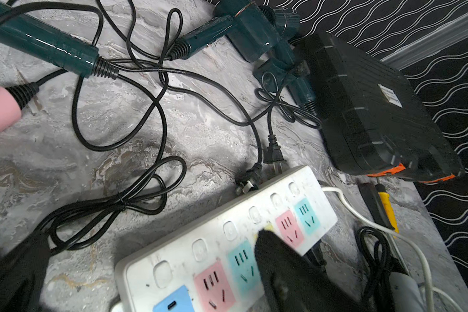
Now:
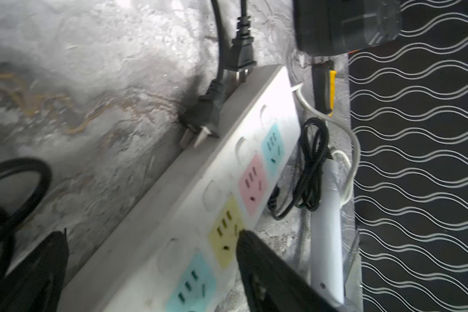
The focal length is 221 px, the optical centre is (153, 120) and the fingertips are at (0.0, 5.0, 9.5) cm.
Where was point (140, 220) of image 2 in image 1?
[214, 215]
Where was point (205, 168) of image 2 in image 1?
[247, 198]
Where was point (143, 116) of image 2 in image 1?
[216, 173]
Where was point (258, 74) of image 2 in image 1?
[290, 169]
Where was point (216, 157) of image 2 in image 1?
[255, 195]
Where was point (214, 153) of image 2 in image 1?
[253, 194]
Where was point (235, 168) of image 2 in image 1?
[272, 208]
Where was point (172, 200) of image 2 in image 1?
[227, 209]
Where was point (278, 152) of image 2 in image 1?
[312, 220]
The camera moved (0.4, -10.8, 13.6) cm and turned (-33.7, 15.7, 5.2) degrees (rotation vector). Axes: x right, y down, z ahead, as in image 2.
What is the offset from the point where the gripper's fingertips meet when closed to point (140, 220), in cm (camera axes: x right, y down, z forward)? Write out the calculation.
Same point in image 1: (214, 215)
Lens distortion: small
With the camera's turn undone = (214, 215) rotated by (33.7, -15.7, -5.2) degrees = (150, 75)
Disparity in y = 75 − 220 = -145 px
Pixels from centre = 75 − 120 = -45 px
Depth = (focal length × move down − pixels from centre × move ahead) ÷ disparity = (221 × (-10.8) − (-45) × 13.6) ÷ (-145) = (-2386.8 − (-612)) ÷ (-145) = -1774.8 ÷ (-145) = 12.2 cm
Right of the camera ≈ -0.7 cm
Down from the camera ≈ 5.2 cm
Offset = (right, down, depth) − fingertips = (-0.7, 5.2, 12.2) − (0.0, 5.0, 9.5) = (-0.7, 0.2, 2.7) cm
Is that point where the fingertips would close? no
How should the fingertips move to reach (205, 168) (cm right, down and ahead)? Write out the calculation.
Same point in image 1: (247, 198)
Lens distortion: small
With the camera's turn undone = (247, 198) rotated by (33.7, -15.7, -5.2) degrees = (179, 57)
Disparity in y = 57 − 168 = -111 px
Pixels from centre = 57 − 120 = -63 px
Depth = (focal length × move down − pixels from centre × move ahead) ÷ disparity = (221 × (-10.8) − (-63) × 13.6) ÷ (-111) = (-2386.8 − (-856.8)) ÷ (-111) = -1530 ÷ (-111) = 13.8 cm
Right of the camera ≈ 3.3 cm
Down from the camera ≈ 2.8 cm
Offset = (right, down, depth) − fingertips = (3.3, 2.8, 13.8) − (0.0, 5.0, 9.5) = (3.3, -2.2, 4.3) cm
Is that point where the fingertips would close? no
